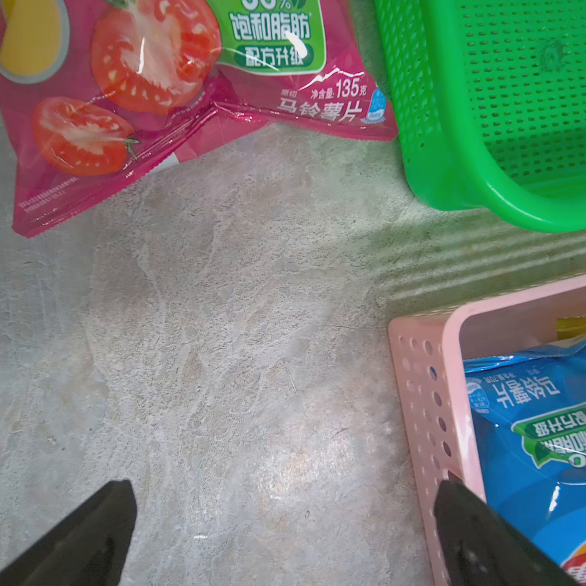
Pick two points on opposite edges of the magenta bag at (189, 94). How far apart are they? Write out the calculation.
Physical span ≈ 16.3 cm
Edges: (4, 119), (365, 71)
Span in the image = sqrt((365 - 4)^2 + (119 - 71)^2) = 364 px
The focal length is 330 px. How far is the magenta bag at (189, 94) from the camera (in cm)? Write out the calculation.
Distance from the camera = focal length * physical span / span in the image = 330 * 16.3 / 364 = 14.8 cm
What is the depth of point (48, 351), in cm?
20.2
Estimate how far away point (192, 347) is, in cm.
21.9
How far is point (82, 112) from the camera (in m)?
0.138
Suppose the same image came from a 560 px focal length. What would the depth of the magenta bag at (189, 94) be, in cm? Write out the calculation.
Distance from the camera = focal length * physical span / span in the image = 560 * 16.3 / 364 = 25.1 cm
